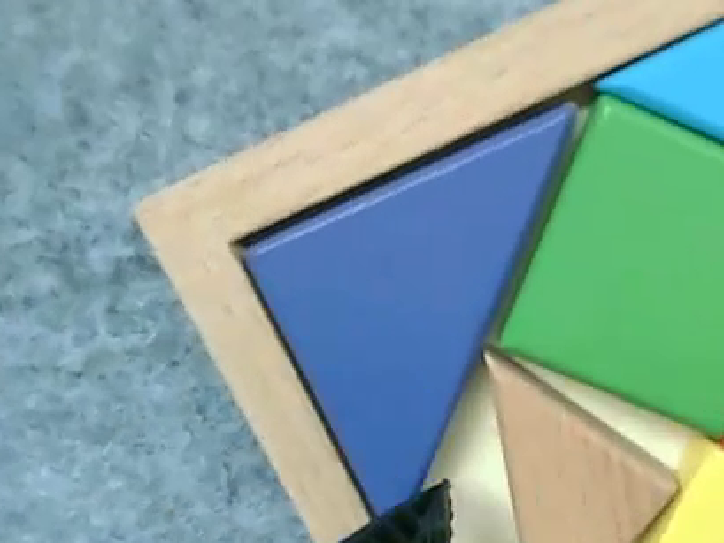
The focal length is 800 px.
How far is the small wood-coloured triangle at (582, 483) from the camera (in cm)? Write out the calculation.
Physical size ≈ 2.4 cm
Edge pixels: (512, 497), (667, 468)
Apparent size = √((667 - 512)² + (497 - 468)²) = 158 px
Distance from the camera = focal length · physical size / apparent size = 800 · 2.4 / 158 = 12.2 cm
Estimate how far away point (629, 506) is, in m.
0.120
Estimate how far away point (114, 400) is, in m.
0.125
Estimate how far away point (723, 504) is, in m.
0.118
